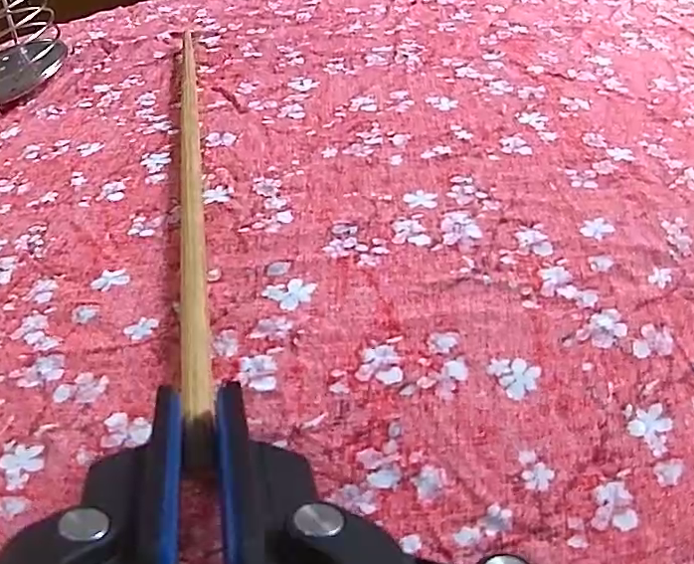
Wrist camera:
Prompt: In this picture, how far from the camera is pixel <683, 95>? Answer in a sentence.
Response: Judging by eye, pixel <683, 95> is 23.6 cm from the camera.

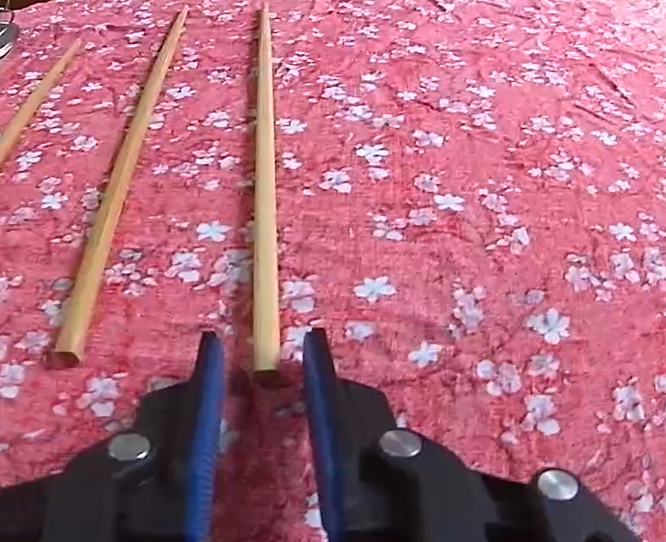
Prompt: In this picture, how far from the camera is pixel <536, 223>? Answer in a sentence.
Response: Judging by eye, pixel <536, 223> is 17.0 cm from the camera.

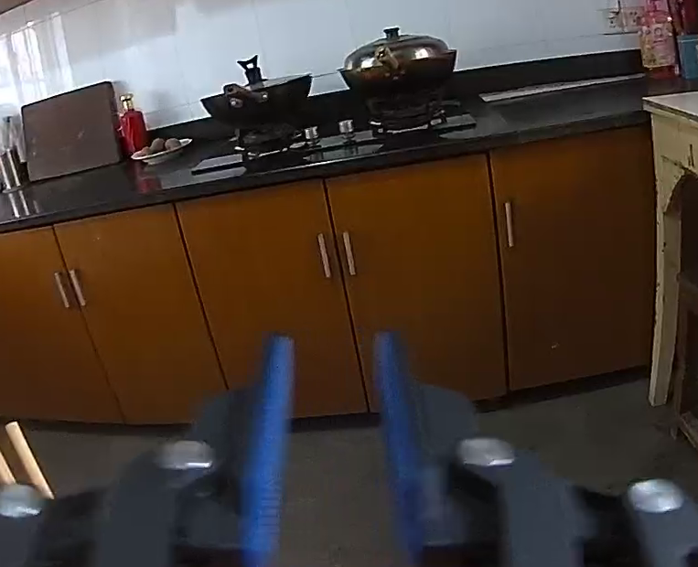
Prompt: In this picture, how far from the camera is pixel <505, 60>? Answer in a sentence.
Response: Judging by eye, pixel <505, 60> is 162.4 cm from the camera.

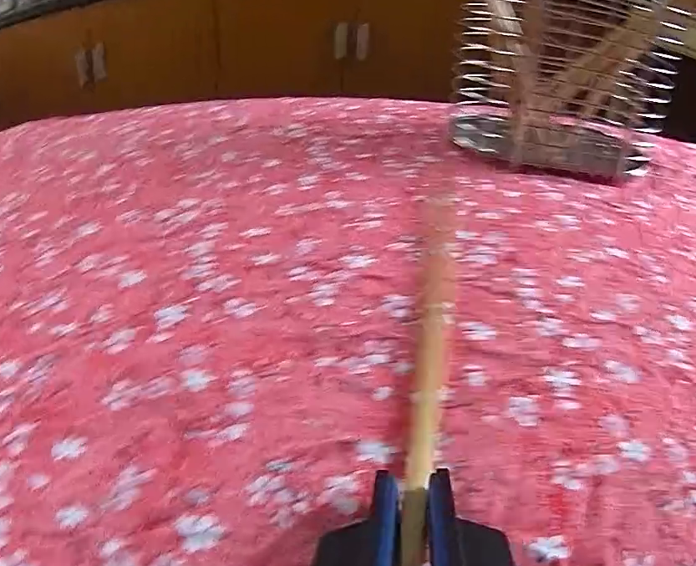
Prompt: In this picture, how far from the camera is pixel <122, 75>? Answer in a sentence.
Response: Judging by eye, pixel <122, 75> is 131.9 cm from the camera.

